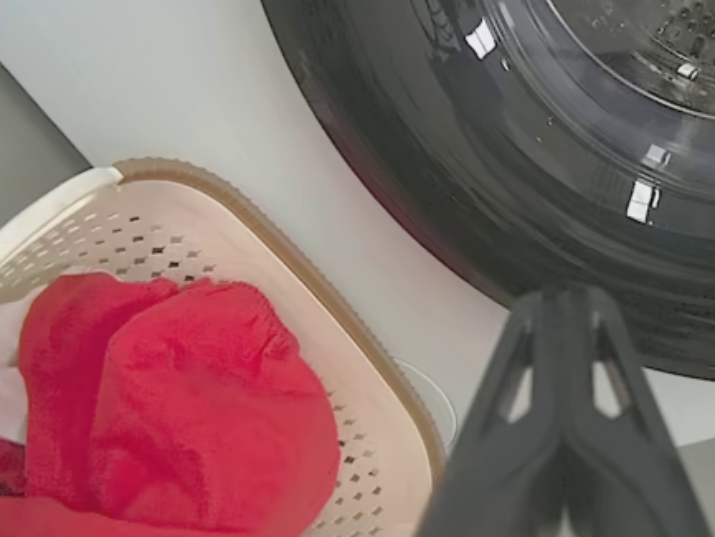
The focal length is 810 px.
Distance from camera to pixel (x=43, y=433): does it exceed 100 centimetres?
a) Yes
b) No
b) No
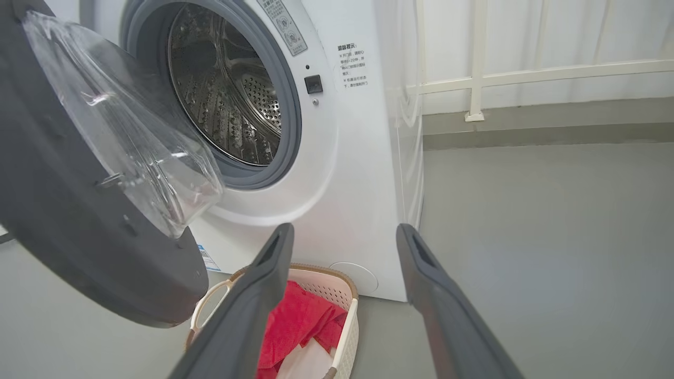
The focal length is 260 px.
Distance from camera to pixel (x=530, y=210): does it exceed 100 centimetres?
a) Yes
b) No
b) No
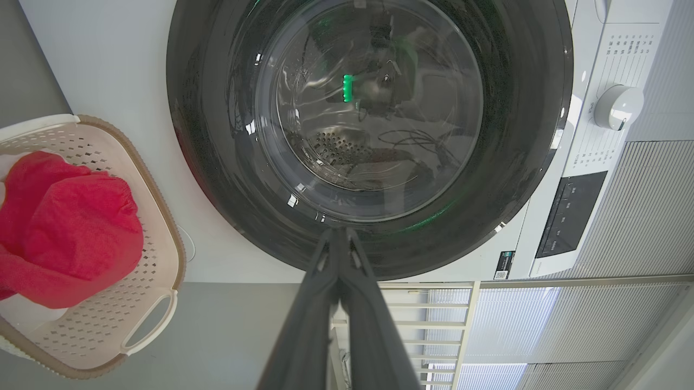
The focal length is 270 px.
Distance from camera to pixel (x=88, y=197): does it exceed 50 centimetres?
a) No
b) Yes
a) No
